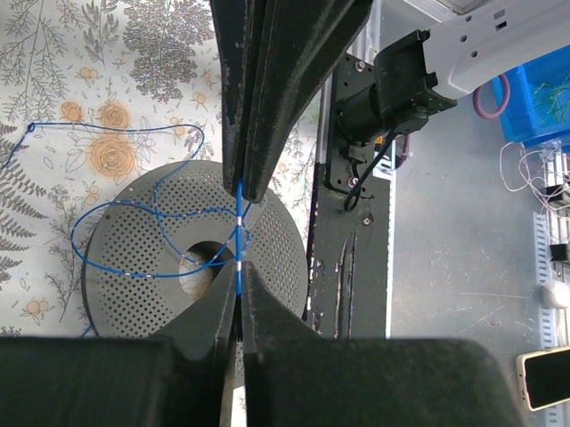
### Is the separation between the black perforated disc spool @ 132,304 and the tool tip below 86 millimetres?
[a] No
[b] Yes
[a] No

